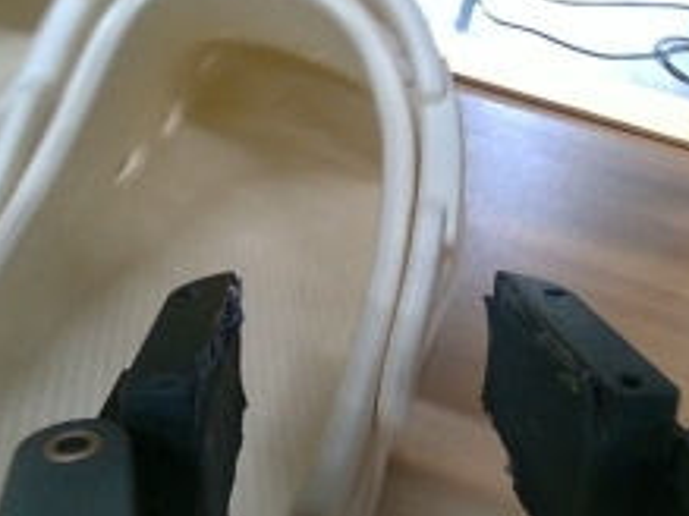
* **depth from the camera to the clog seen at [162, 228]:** 22.0 centimetres
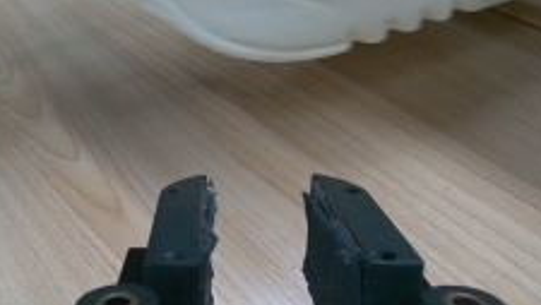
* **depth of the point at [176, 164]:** 22.6 centimetres
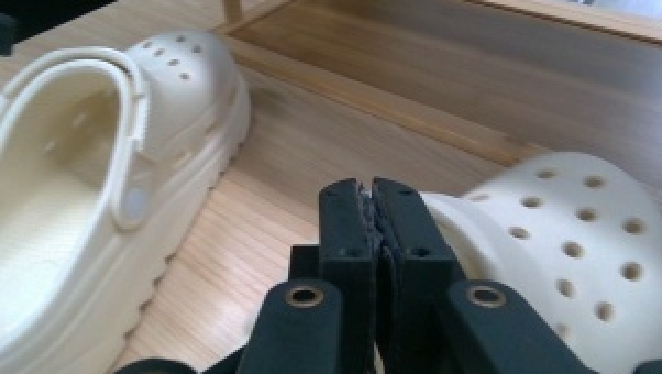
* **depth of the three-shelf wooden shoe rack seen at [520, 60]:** 39.0 centimetres
